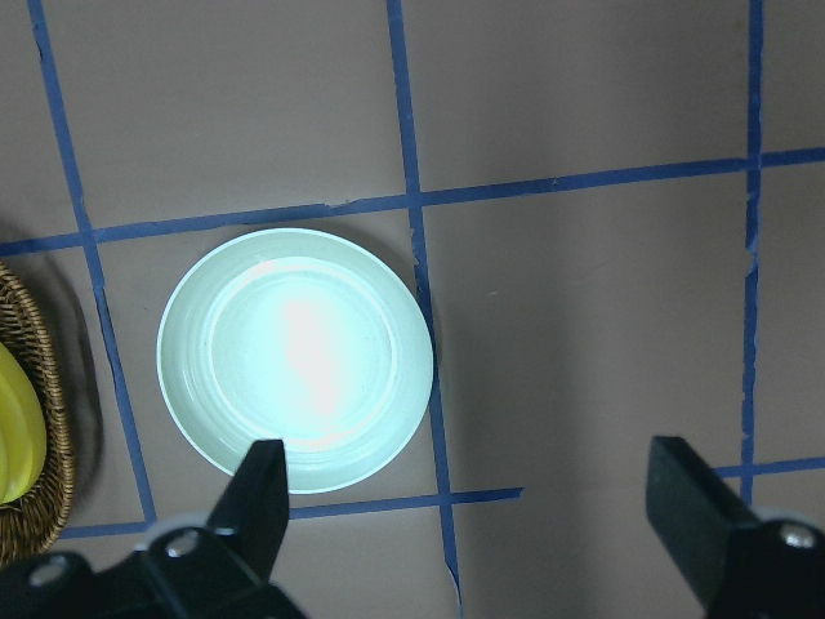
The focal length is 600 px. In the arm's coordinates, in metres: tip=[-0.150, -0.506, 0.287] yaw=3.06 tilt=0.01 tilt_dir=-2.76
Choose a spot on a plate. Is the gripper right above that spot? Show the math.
Plate: pixel (293, 338)
Where the gripper would land: (443, 281)
Error right in the picture ≈ -0.112 m
Error up in the picture ≈ -0.040 m
Picture right, in the arm's axes = (cos(yaw), sin(yaw)) = (cos(3.06), sin(3.06)) = (-0.997, 0.082)
Picture up, in the arm's axes = (-sin(yaw), cos(yaw)) = (-0.082, -0.997)
Move = error right × picture right + error up × picture up = -0.112 × (-0.997, 0.082) + (-0.040) × (-0.082, -0.997) = (0.115, 0.031) m
Goal = tip + move = (-0.150, -0.506) + (0.115, 0.031) = (-0.035, -0.475) m
Length of the move = √(0.115² + 0.031²) = 0.119 m
Lined up (within 0.02 m)? 0.119 ≥ 0.02, so no
